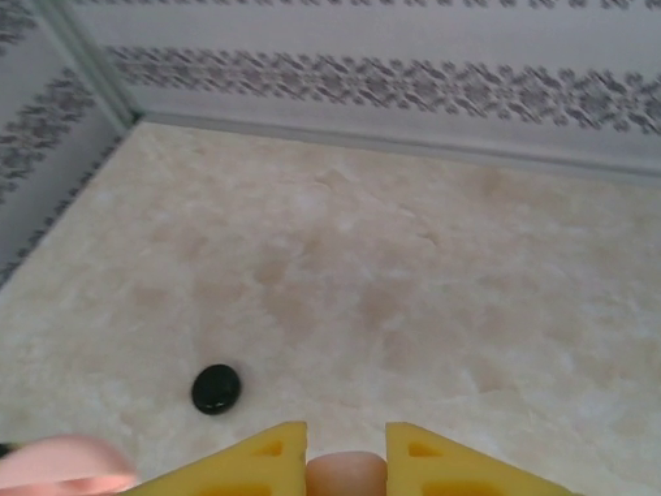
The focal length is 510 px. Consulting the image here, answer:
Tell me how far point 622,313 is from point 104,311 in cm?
54.5

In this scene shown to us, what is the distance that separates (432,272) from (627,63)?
266mm

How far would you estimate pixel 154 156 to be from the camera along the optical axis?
29.56 inches

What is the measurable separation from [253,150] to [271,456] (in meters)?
0.654

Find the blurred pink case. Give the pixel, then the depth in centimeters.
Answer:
[47,487], 15.9 centimeters

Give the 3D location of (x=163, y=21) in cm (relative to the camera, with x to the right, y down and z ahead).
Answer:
(-21.8, -29.5, 67.4)

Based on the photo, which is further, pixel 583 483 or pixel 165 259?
pixel 165 259

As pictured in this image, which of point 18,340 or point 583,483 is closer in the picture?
point 583,483

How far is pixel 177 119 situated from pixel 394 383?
56.0 centimetres

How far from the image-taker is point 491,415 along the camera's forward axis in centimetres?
42.3

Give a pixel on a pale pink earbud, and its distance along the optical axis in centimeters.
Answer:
(348, 487), 8.7 centimeters

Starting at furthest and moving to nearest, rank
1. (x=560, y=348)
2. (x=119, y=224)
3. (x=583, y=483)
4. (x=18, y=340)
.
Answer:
(x=119, y=224), (x=18, y=340), (x=560, y=348), (x=583, y=483)

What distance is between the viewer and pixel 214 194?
2.202 ft

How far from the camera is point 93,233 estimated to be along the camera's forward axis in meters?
0.685

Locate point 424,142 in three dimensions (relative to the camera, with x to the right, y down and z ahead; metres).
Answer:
(0.117, -0.131, 0.636)

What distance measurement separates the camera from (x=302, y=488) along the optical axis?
7.0 centimetres

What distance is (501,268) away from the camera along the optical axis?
50.2 cm

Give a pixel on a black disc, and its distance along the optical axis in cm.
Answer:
(216, 389), 48.1 cm

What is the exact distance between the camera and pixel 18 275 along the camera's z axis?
67.3 cm

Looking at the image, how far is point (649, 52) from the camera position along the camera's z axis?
1.467 feet
